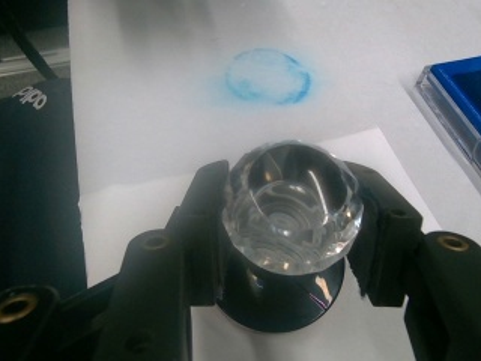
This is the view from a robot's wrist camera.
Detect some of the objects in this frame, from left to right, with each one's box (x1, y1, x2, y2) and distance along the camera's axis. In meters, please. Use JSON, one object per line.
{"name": "white paper sheet", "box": [81, 128, 439, 284], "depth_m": 0.141}
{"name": "blue ink pad", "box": [225, 48, 311, 105], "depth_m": 0.188}

